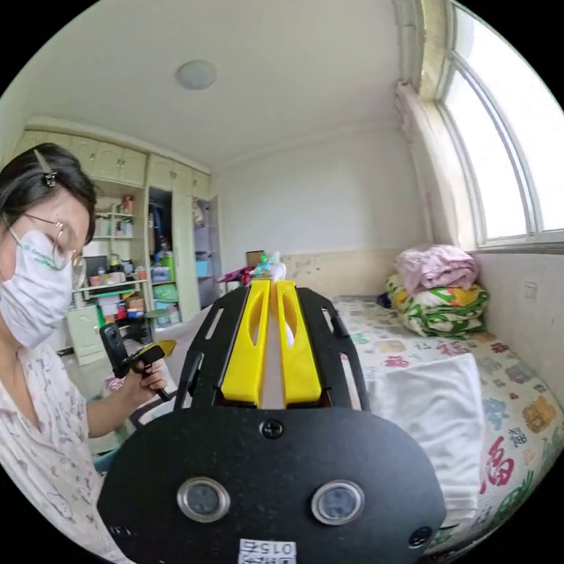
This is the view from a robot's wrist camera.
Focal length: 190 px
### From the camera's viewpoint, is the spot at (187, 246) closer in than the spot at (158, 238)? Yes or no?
no

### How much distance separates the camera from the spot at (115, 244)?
~2.19 meters

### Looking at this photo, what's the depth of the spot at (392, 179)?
~1.97 meters

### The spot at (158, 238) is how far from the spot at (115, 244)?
~0.73 meters

